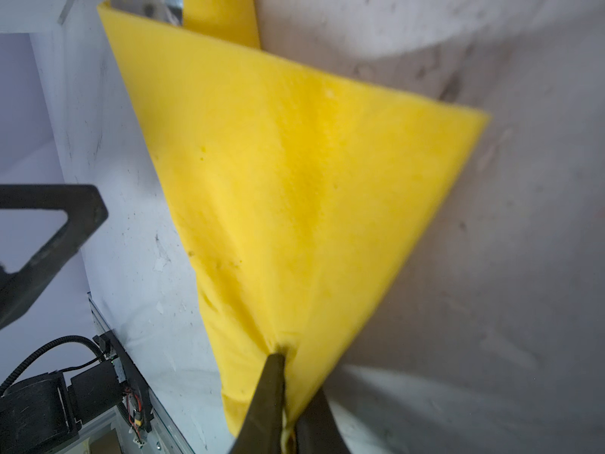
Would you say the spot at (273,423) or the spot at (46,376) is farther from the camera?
It would be the spot at (46,376).

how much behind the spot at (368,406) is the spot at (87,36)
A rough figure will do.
It's 121 mm farther away.

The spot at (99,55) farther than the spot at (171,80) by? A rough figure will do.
Roughly 121 mm farther from the camera.

